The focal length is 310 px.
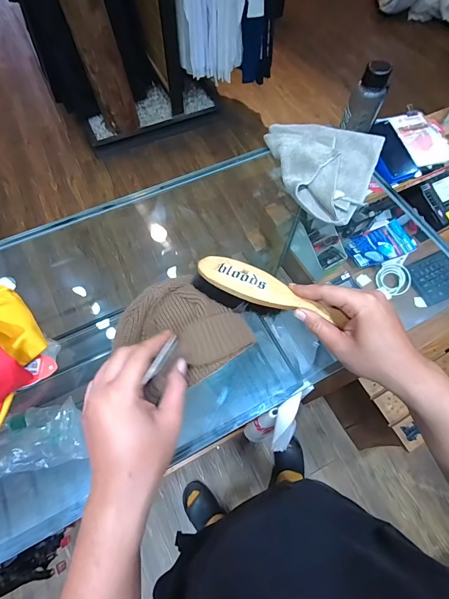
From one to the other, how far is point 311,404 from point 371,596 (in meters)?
1.40

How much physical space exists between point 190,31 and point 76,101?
2.936 ft

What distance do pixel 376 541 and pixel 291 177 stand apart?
1.661 feet

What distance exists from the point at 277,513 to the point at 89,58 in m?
2.40

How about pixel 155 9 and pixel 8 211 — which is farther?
pixel 8 211

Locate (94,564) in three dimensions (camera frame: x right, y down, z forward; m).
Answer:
(-0.113, 0.229, 0.270)

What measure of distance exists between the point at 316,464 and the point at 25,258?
6.502 ft

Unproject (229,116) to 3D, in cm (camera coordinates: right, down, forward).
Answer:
(3.7, -150.2, 256.1)

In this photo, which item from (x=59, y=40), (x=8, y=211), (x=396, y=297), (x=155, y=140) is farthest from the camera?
(x=155, y=140)

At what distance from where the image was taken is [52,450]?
1.834 ft

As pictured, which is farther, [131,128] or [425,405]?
[131,128]

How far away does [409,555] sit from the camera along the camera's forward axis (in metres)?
0.29

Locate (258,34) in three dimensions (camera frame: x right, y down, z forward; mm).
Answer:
(218, -1726, 2034)

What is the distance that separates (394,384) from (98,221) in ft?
6.80

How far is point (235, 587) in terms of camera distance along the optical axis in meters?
0.30

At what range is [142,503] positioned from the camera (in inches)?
11.05

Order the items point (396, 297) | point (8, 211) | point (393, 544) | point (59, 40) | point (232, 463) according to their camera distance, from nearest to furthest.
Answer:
1. point (393, 544)
2. point (396, 297)
3. point (232, 463)
4. point (59, 40)
5. point (8, 211)

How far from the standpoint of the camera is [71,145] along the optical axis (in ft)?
7.76

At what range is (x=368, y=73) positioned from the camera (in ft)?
1.95

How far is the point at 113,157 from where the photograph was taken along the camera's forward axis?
2.33 meters

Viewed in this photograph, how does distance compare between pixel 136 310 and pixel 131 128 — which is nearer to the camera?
pixel 136 310

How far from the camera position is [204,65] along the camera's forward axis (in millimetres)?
2067

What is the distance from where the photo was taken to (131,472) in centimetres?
27.8
